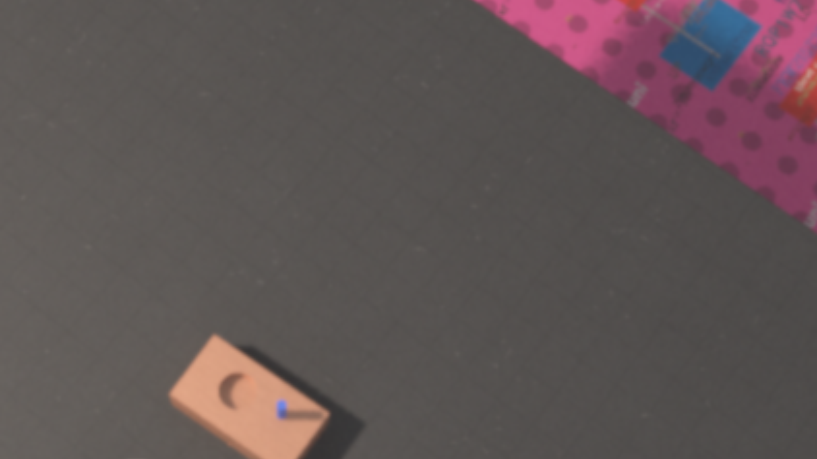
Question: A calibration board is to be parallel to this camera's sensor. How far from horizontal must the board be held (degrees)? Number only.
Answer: 22

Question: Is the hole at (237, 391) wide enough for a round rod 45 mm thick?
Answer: No.

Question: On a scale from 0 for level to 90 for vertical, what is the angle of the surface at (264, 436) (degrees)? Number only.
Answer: 0

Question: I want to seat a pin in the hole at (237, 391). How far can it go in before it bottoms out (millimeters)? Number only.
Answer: 8

